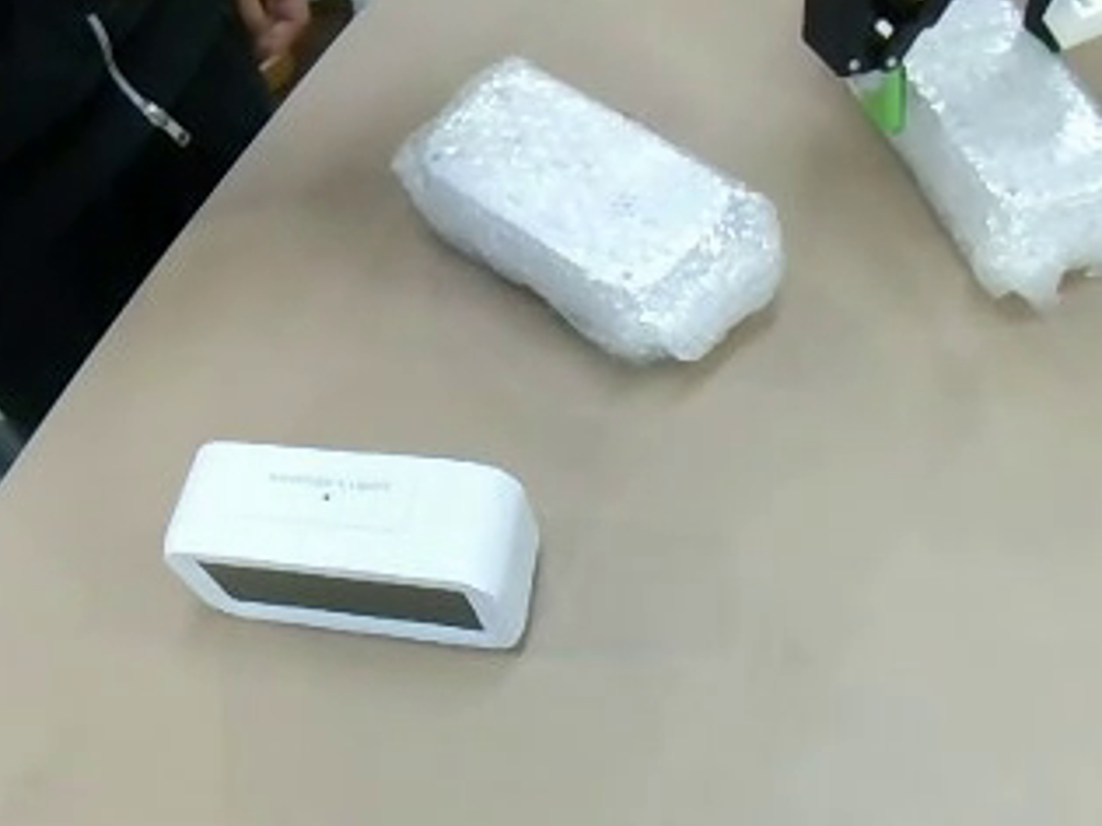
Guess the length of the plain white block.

14 cm.

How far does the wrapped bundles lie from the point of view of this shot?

51 cm.

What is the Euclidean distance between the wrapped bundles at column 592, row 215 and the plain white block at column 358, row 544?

17 cm.

